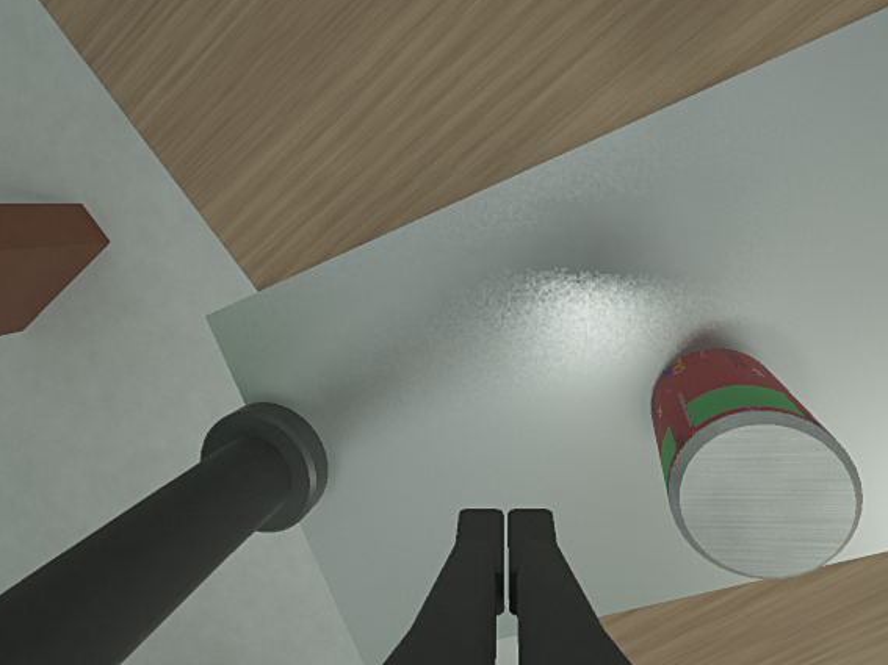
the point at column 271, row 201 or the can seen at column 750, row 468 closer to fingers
the can seen at column 750, row 468

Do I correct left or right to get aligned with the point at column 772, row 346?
right

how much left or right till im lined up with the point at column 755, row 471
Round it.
right 4 in

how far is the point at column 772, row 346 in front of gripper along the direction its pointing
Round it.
roughly 8 in

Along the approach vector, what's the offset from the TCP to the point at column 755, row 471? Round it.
roughly 4 in

